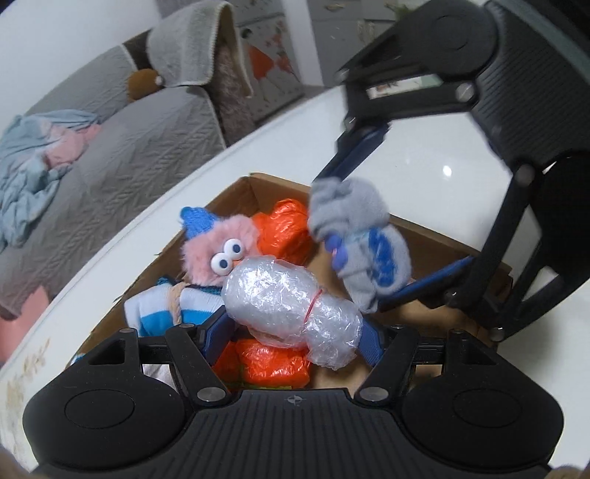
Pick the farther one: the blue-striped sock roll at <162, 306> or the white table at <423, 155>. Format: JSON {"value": "white table"}
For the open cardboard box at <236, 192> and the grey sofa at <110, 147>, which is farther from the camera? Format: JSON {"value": "grey sofa"}
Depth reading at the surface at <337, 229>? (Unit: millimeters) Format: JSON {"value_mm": 129}
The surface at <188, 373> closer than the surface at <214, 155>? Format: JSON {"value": true}
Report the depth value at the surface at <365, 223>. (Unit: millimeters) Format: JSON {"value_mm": 124}
